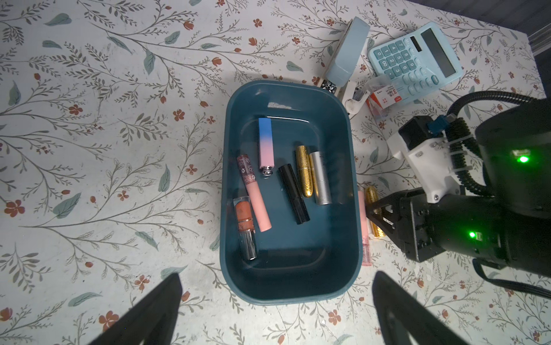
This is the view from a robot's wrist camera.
The shallow teal plastic storage box at [305, 267] lies ahead of the gripper tips, along the gripper axis, by 12.2 cm.
The sideways correction needed to align the end effector with the shallow teal plastic storage box at [305, 267] is 4.2 cm right.
